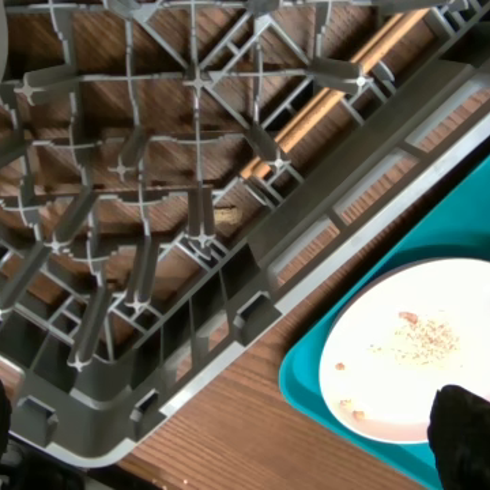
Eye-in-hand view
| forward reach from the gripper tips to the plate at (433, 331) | 22.8 cm |
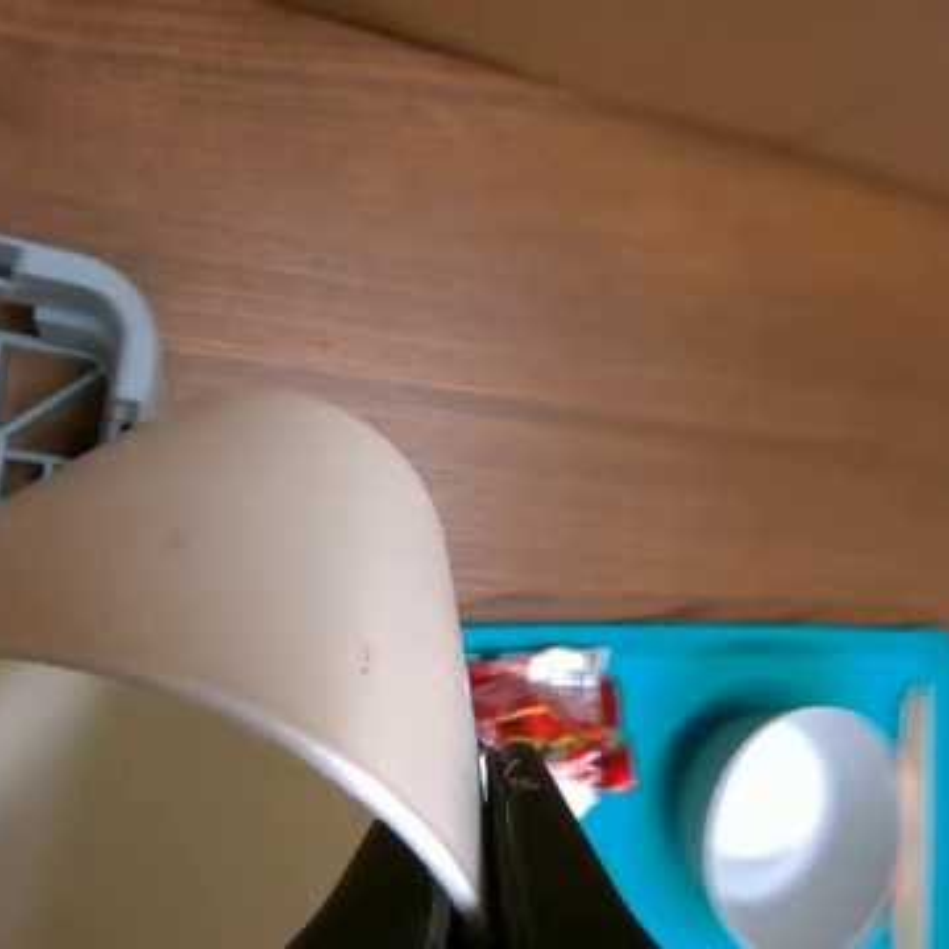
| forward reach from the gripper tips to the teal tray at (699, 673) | 28.2 cm |
